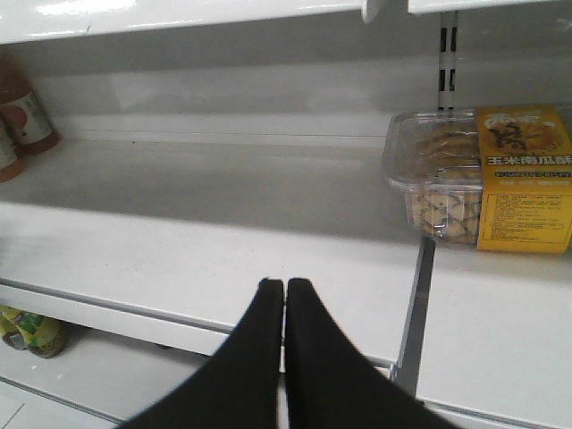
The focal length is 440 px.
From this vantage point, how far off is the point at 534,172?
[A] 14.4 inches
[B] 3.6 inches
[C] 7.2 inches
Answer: [A]
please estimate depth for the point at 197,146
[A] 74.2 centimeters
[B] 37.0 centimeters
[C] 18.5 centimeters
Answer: [A]
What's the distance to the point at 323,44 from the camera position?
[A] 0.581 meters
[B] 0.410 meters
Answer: [A]
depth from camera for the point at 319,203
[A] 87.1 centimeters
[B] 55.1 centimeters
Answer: [B]
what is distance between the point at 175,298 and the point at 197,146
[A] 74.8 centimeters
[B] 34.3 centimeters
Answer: [B]
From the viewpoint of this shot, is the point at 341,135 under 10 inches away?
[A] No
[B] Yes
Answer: [A]
